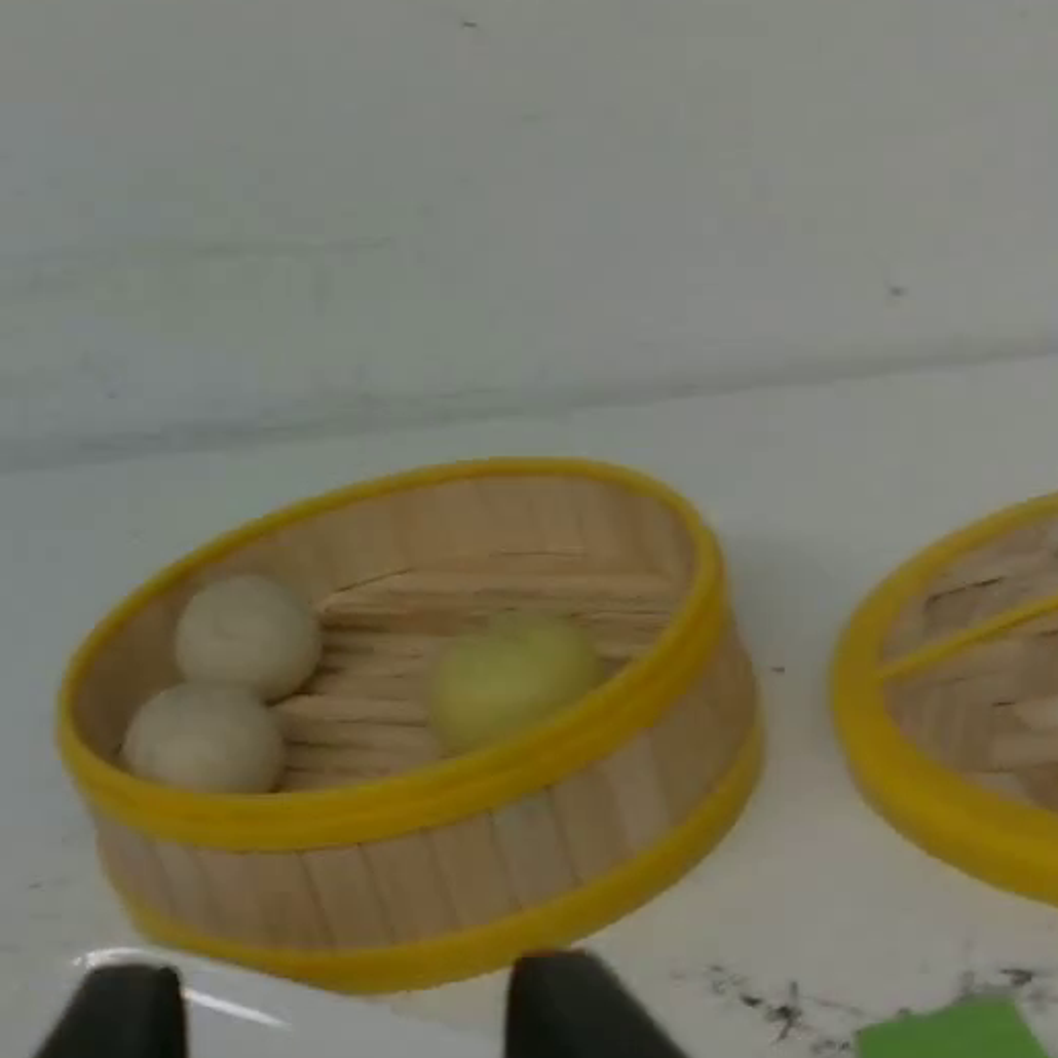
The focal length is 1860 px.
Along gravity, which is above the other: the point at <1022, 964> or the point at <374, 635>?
the point at <374, 635>
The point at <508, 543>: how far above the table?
3.7 centimetres
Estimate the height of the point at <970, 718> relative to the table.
2.2 centimetres
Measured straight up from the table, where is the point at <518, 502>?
5.1 centimetres
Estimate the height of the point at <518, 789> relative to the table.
5.3 centimetres
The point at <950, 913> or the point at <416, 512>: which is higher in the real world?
the point at <416, 512>
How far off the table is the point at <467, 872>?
3.4 centimetres
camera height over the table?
32.5 centimetres
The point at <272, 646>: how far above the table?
5.0 centimetres
